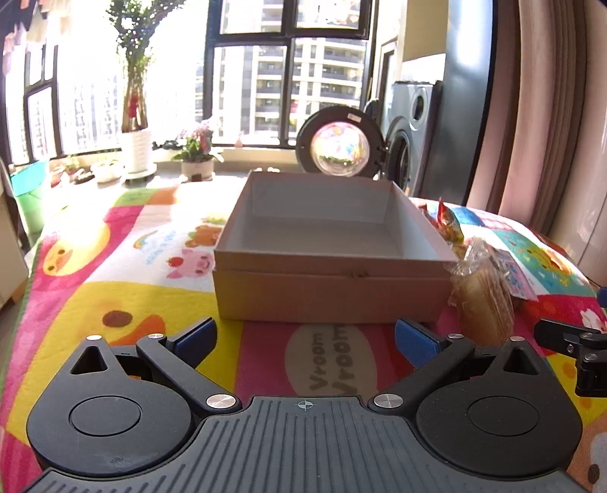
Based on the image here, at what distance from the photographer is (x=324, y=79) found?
7.081 ft

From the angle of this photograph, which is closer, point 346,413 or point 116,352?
point 346,413

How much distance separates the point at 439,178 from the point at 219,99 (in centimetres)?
211.5

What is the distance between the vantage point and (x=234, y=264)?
0.195 m

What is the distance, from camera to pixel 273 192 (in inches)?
13.99

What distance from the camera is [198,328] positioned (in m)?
0.116

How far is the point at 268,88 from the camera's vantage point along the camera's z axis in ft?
7.296

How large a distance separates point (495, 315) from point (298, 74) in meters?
2.579

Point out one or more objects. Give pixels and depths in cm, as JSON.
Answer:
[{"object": "colourful play mat", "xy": [114, 296], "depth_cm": 22.2}, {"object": "open cardboard box", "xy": [330, 292], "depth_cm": 20.7}]

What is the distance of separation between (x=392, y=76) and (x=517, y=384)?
1.959m

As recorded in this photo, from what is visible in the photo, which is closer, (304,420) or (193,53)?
(304,420)

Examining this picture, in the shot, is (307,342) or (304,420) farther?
(307,342)

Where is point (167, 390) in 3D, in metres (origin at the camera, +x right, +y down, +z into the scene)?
(-0.035, 0.034, 0.060)

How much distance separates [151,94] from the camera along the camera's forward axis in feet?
7.778

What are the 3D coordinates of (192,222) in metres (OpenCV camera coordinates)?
(-0.148, -0.042, 0.353)

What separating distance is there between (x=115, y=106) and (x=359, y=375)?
3925 mm

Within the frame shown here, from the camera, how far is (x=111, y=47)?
7.080ft

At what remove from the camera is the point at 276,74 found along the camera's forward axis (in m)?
2.150
